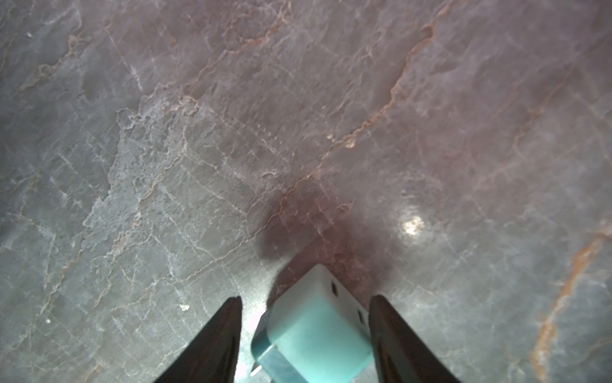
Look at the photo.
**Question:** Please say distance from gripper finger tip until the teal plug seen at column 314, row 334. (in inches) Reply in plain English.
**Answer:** About 0.4 inches from the teal plug seen at column 314, row 334.

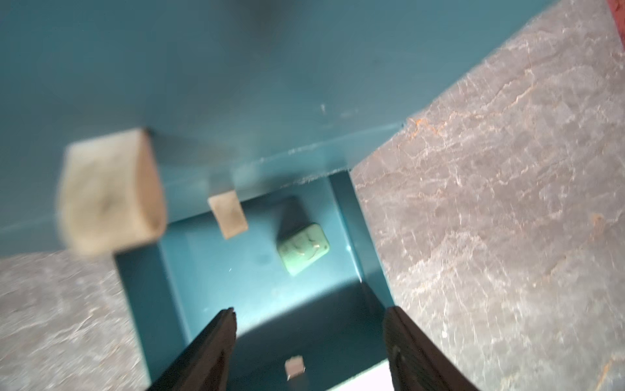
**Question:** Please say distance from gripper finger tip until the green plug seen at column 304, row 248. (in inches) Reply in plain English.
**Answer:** About 3.3 inches from the green plug seen at column 304, row 248.

